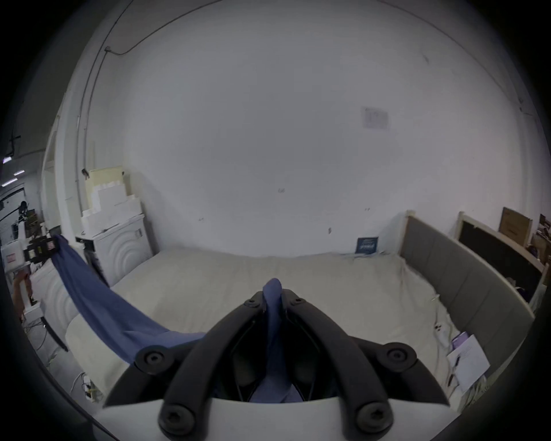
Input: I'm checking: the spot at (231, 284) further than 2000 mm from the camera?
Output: No
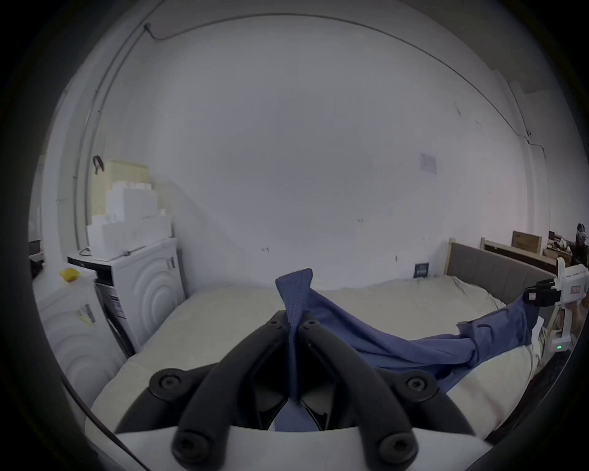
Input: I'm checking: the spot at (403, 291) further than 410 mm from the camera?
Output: Yes
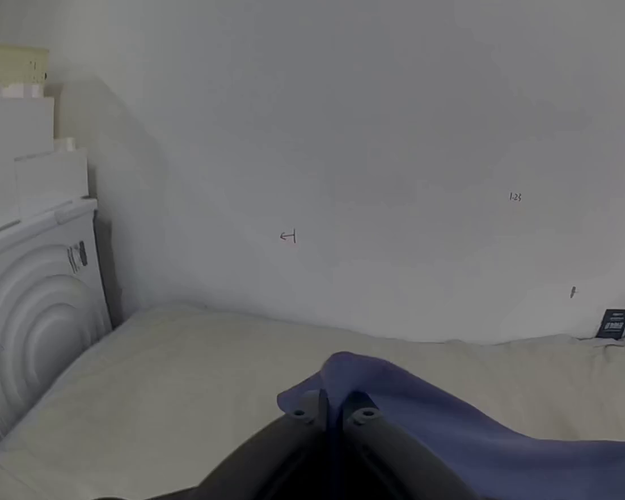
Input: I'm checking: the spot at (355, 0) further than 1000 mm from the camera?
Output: No
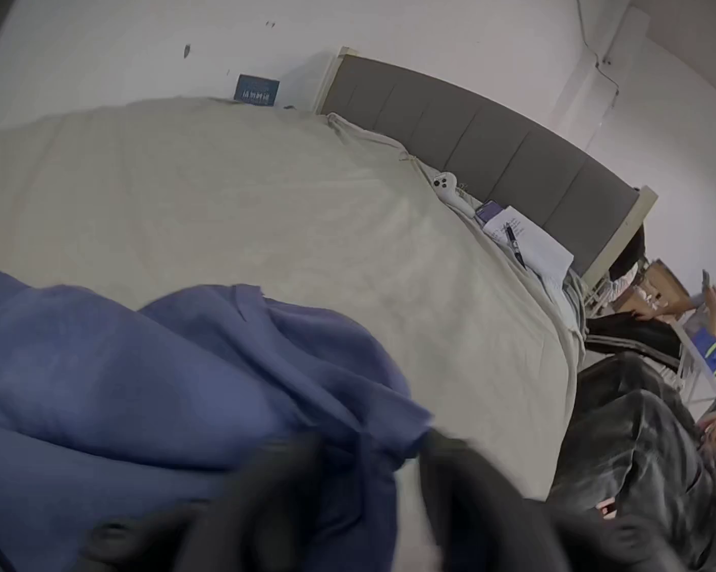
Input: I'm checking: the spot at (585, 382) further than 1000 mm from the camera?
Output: No
